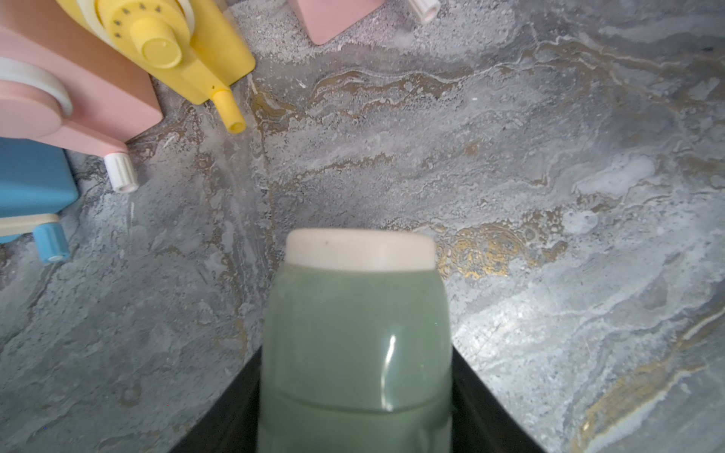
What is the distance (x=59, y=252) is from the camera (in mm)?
153

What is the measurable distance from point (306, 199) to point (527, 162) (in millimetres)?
121

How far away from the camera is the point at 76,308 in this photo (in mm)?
154

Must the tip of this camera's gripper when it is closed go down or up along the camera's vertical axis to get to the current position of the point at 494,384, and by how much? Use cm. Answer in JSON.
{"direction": "down", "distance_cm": 2.9}

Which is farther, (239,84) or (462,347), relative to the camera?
(239,84)

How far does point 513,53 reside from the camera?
140mm

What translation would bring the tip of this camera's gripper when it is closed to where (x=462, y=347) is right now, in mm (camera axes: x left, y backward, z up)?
(-54, -35, -13)

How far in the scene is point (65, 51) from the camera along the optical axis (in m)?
0.11

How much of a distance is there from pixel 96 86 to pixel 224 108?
58 mm

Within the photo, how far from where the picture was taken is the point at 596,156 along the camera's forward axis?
131mm

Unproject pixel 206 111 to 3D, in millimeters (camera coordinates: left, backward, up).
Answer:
(93, -156, 59)

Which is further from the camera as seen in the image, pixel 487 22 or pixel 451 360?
pixel 487 22

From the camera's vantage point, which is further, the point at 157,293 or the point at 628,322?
the point at 157,293

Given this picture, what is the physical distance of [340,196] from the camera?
14.3 cm

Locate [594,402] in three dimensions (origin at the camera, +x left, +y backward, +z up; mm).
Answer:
(-114, -122, -85)

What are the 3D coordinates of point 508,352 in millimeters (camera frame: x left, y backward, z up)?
(-77, -128, -65)

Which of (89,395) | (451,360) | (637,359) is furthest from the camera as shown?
(89,395)

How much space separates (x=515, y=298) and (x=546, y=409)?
51 mm

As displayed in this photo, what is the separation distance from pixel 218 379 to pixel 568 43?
25.9 centimetres

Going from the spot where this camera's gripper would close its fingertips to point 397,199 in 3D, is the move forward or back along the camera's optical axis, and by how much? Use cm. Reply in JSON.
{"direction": "forward", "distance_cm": 4.4}

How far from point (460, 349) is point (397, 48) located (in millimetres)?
158

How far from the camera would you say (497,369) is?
12.8 centimetres

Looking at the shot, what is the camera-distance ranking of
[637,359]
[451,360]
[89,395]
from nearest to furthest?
[451,360] < [637,359] < [89,395]

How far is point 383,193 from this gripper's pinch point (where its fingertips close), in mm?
78

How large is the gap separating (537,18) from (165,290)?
257 mm

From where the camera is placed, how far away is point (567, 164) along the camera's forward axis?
13.2 centimetres

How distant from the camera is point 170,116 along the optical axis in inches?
6.24
